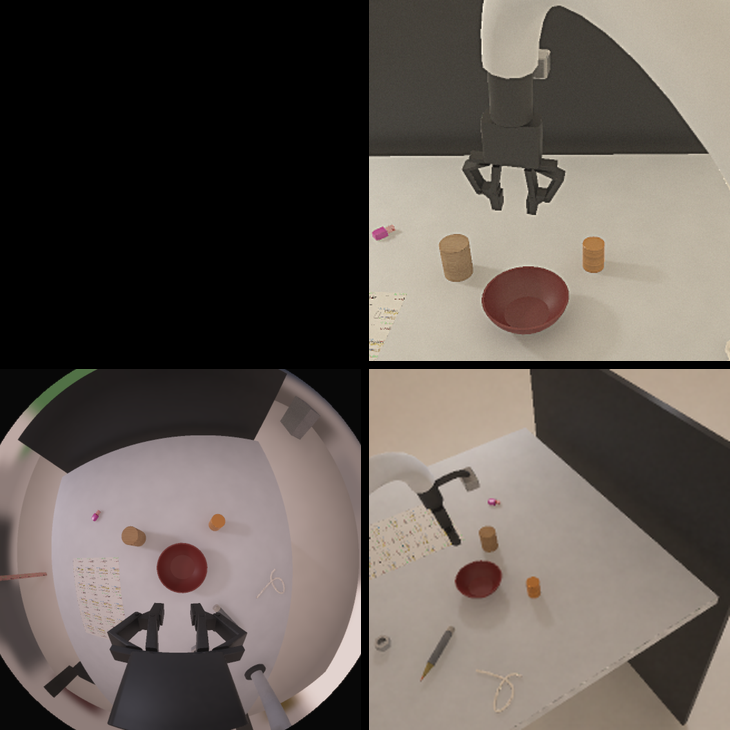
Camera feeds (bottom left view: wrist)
What's the depth of the bowl seen at 182,567 in this frame? 13 inches
What's the depth of the cylinder seen at 133,537 in this frame? 11 inches
What's the depth of the marker seen at 220,609 in this frame? 12 inches
What's the depth of the plug seen at 95,515 in this frame? 13 inches
What's the depth of the spot at pixel 132,503 in this frame? 14 inches
What's the depth of the spot at pixel 105,574 in this frame? 14 inches
Tell me the distance from the viewpoint to the spot at pixel 230,514. 13 inches
What is the true 3D distance from the plug seen at 95,515 to the spot at pixel 191,643? 19 inches
